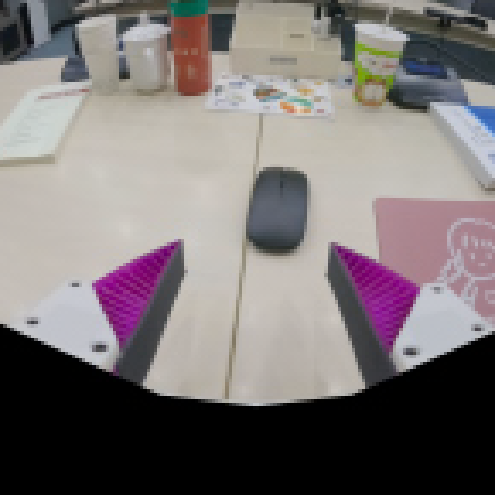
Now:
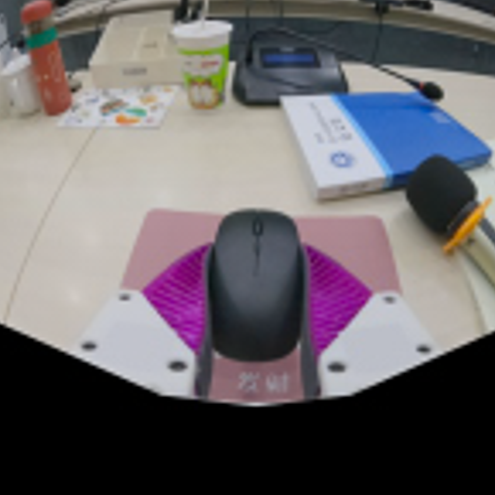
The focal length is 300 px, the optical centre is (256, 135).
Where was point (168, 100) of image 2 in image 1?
[327, 94]
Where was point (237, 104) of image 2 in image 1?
[391, 104]
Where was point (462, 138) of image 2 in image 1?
out of view
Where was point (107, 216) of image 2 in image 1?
[333, 206]
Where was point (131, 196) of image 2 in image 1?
[347, 185]
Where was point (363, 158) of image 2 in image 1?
out of view
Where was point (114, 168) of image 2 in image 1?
[311, 157]
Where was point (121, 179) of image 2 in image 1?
[326, 168]
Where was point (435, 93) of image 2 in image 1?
out of view
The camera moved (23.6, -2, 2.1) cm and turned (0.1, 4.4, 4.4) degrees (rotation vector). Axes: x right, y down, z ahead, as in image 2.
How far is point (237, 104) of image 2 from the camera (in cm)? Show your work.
Same point in image 1: (391, 104)
Lens distortion: too large to triangulate
Depth: about 50.8 cm
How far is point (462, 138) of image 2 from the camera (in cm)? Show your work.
Same point in image 1: out of view, so can't triangulate
Depth: about 37.6 cm
